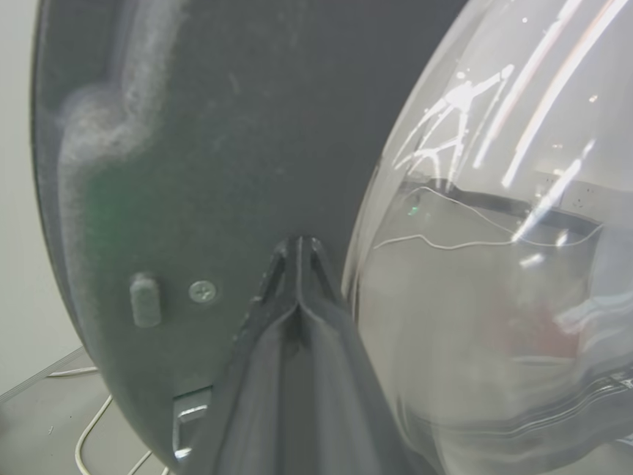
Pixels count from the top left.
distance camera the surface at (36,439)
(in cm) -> 68.1 cm
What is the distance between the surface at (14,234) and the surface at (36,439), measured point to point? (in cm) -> 40.6 cm
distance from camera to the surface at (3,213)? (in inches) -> 23.1 in
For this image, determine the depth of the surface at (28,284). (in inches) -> 26.4 in
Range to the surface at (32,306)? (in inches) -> 27.3 in
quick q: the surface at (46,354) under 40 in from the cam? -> yes
